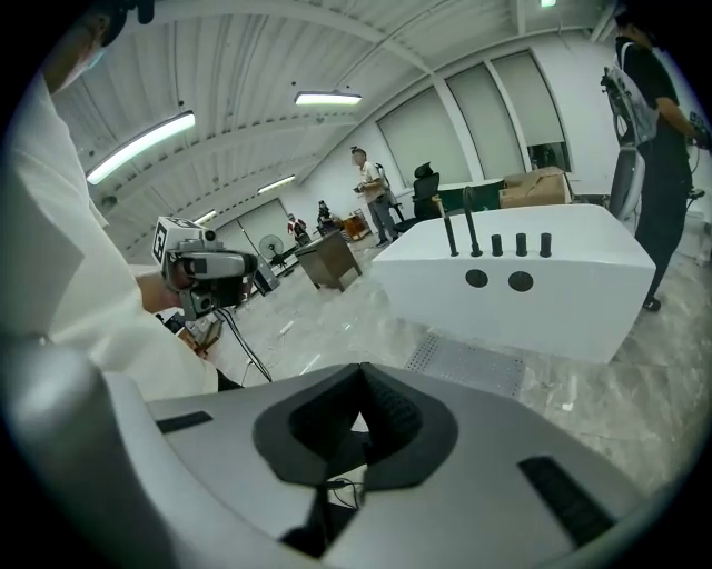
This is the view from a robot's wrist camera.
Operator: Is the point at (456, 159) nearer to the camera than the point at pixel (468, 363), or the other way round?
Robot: The point at pixel (468, 363)
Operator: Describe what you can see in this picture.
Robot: Past my gripper's dark jaws there is a large white tub-like fixture with black fittings in a bright room, where several people are standing, one of them close by on the left holding a gripper device.
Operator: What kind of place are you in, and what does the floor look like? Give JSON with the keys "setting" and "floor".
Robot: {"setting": "large indoor room with a white ceiling and strip lights", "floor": "shiny, pale grey, marble-look"}
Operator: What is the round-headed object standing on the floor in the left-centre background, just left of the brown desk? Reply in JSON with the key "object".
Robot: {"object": "fan"}
